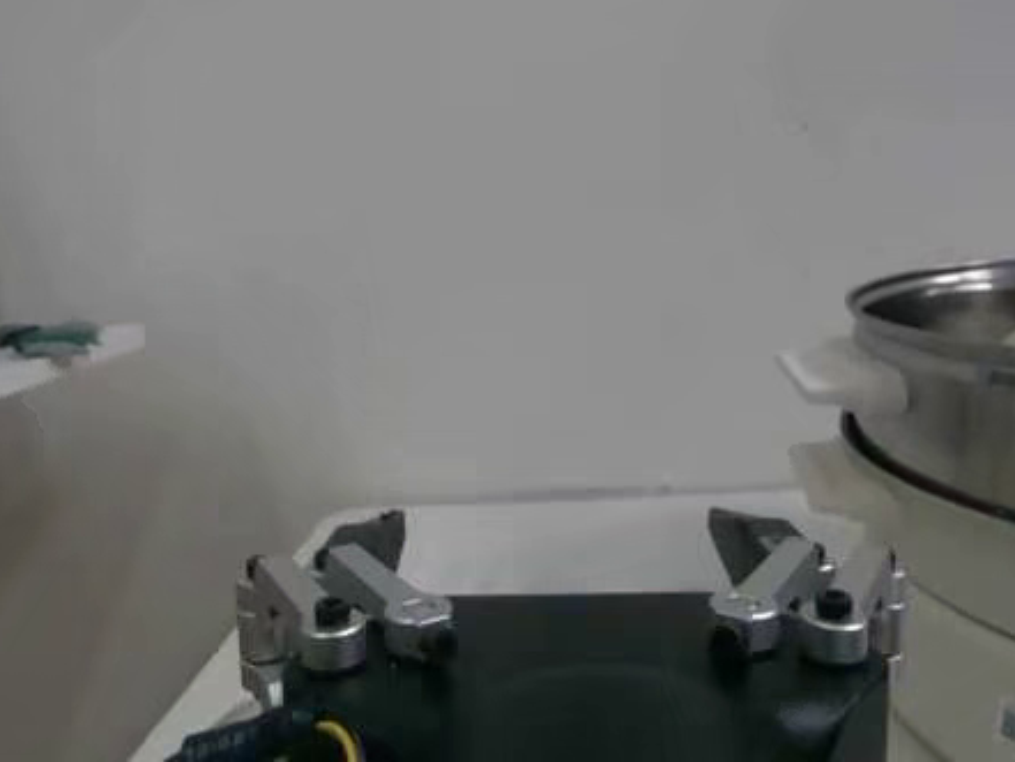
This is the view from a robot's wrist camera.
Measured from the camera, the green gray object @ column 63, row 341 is 20.7 inches away.
